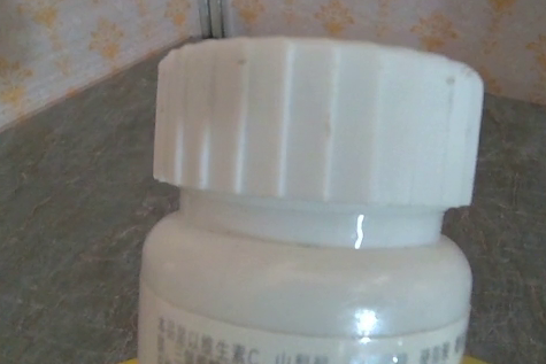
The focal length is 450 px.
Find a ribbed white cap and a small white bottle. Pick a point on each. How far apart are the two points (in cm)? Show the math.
Ribbed white cap: at (298, 118), depth: about 4.3 cm
Small white bottle: at (305, 285), depth: about 4.7 cm
Gap in the image plane: about 1.7 cm
Depth gap = 4.7 - 4.3 = 0.4 cm
Total distance = sqrt(gap in the image plane^2 + depth gap^2) = sqrt(1.7^2 + 0.4^2) = 1.7 cm
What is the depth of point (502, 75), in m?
0.576
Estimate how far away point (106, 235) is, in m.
0.334
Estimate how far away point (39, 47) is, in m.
0.489
